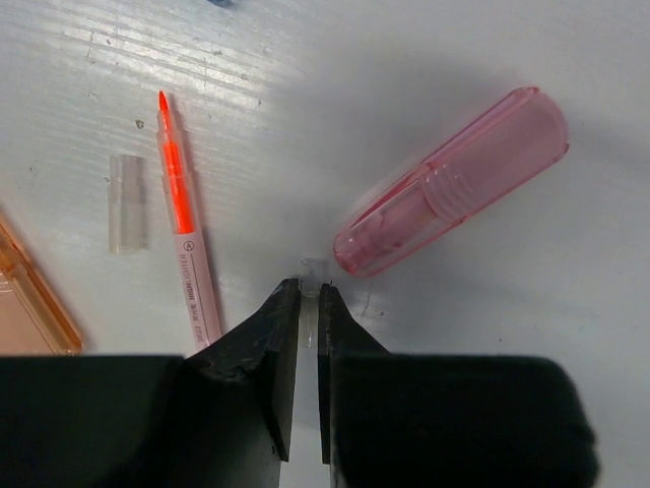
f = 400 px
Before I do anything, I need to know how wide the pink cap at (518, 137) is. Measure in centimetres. Roughly 2.4 centimetres.
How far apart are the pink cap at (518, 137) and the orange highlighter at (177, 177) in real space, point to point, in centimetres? Approximately 11.1 centimetres.
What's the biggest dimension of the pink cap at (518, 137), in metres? close to 0.086 metres
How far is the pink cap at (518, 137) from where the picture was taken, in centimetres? Its depth is about 12.4 centimetres.
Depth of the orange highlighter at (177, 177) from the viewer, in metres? Close to 0.132 metres.
